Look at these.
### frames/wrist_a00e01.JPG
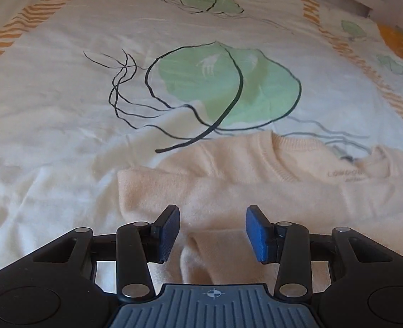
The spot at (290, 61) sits 0.455 m from the camera.
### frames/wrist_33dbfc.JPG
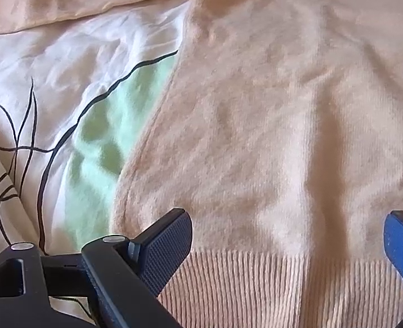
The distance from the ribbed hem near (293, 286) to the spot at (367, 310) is 0.038 m.
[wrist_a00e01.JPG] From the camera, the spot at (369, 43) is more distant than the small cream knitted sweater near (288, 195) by 0.601 m.
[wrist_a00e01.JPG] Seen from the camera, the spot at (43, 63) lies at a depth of 0.312 m.
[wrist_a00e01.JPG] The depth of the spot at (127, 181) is 0.195 m.
